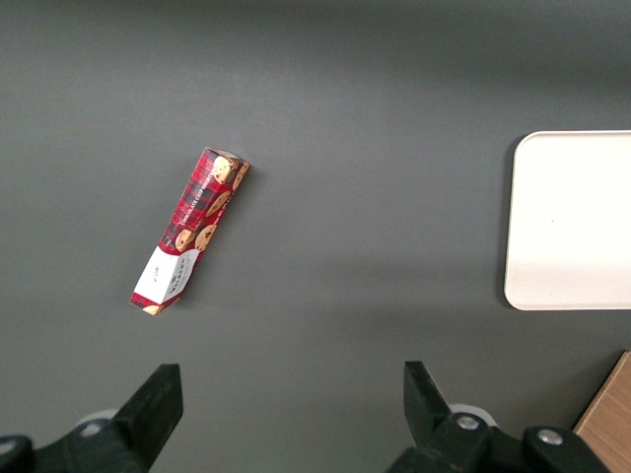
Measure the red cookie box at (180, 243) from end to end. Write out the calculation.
Physical size: about 22.4 cm
Endpoints: (146, 310), (229, 153)
Size in pixels = sqrt((229 - 146)^2 + (310 - 153)^2) = 178 px
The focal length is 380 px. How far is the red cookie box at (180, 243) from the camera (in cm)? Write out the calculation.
Distance from the camera = focal length * physical size / size in pixels = 380 * 22.4 / 178 = 47.8 cm
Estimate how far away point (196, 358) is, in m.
0.574
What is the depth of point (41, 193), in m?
0.519
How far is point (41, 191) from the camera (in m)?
0.519
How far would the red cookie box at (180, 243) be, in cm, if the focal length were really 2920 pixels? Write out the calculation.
Distance from the camera = focal length * physical size / size in pixels = 2920 * 22.4 / 178 = 367.5 cm
